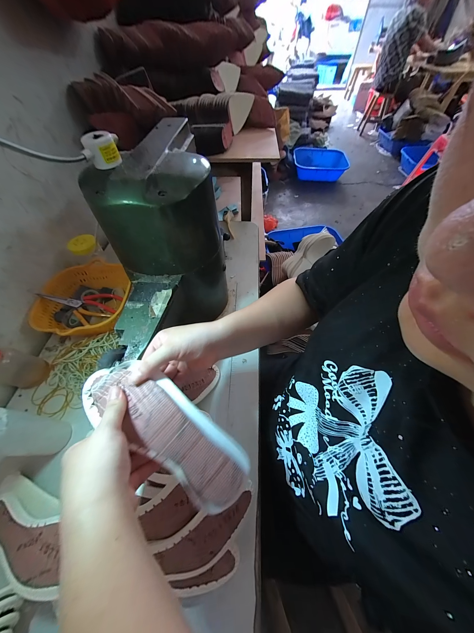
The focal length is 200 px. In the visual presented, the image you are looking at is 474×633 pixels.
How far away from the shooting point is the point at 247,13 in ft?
3.23

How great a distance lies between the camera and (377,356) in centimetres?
19.2

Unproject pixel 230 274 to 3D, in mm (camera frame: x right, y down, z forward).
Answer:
(-19, -126, 623)

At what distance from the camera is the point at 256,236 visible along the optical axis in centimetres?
72.1

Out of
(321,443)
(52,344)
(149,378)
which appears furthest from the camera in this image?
(52,344)

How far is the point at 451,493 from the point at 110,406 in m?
0.29

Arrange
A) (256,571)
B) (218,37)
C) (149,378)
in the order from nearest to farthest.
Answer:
(149,378), (256,571), (218,37)

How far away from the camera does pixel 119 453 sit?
0.593ft

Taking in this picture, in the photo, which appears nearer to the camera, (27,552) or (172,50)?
(27,552)

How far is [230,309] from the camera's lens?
1.808 ft

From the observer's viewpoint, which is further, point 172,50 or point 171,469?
point 172,50

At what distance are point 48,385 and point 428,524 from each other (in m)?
0.61

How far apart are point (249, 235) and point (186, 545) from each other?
750 mm

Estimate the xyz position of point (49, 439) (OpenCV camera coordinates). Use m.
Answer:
(-0.316, 0.208, 0.346)

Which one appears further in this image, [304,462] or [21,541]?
[21,541]

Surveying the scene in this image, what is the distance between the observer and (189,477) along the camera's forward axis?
23.2cm

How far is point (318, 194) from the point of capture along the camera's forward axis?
2.04m

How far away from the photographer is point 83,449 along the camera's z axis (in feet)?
0.59

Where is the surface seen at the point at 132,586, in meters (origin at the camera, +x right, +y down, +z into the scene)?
(-0.064, 0.167, 0.127)

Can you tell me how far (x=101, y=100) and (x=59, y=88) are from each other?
105 millimetres

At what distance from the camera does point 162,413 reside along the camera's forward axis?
0.778ft

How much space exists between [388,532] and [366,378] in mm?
110

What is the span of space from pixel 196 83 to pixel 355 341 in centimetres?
102.8
